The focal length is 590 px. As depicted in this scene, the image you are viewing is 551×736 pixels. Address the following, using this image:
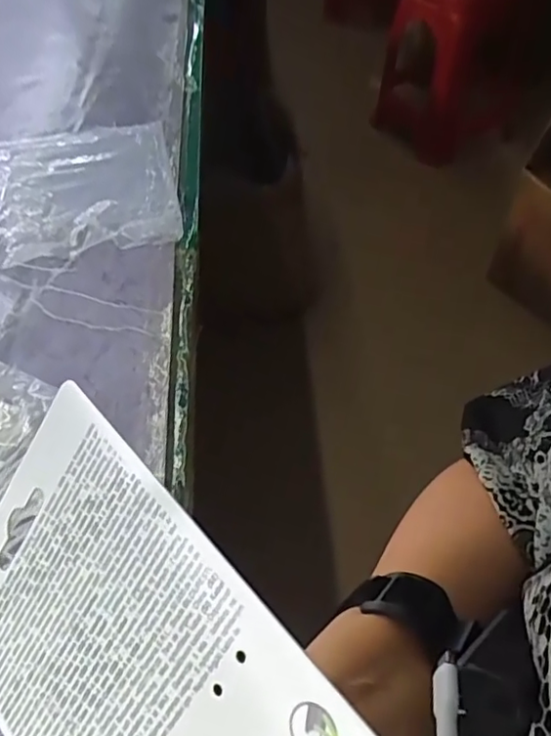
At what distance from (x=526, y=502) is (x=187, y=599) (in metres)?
0.252

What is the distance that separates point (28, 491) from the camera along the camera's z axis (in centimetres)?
18.5

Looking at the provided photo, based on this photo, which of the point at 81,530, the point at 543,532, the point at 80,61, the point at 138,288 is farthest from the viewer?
the point at 80,61

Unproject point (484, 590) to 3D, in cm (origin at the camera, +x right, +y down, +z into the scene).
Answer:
(11.0, 11.7, 30.2)

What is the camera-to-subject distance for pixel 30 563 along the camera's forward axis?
18.2 cm

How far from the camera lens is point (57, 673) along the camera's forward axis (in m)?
0.169

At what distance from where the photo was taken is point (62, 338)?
20.48 inches

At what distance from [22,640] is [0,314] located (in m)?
0.420

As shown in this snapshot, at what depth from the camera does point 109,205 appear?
63.3 centimetres

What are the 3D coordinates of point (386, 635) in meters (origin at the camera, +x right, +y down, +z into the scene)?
(0.052, 0.125, 0.268)

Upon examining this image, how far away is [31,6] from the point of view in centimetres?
100.2

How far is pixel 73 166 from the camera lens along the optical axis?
69.0 cm

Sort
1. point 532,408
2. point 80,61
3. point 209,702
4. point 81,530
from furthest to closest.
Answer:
point 80,61, point 532,408, point 81,530, point 209,702

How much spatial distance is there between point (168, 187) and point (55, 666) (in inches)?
22.03

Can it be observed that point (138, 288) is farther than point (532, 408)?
Yes

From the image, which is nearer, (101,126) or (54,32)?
(101,126)

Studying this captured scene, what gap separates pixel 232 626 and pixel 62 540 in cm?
6.6

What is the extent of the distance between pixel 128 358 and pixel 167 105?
432mm

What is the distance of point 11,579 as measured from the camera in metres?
0.185

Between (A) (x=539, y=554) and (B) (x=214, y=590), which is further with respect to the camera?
(A) (x=539, y=554)

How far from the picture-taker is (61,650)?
170mm

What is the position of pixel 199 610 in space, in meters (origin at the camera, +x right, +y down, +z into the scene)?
(-0.019, 0.059, 0.143)

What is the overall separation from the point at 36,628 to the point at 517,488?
10.64 inches
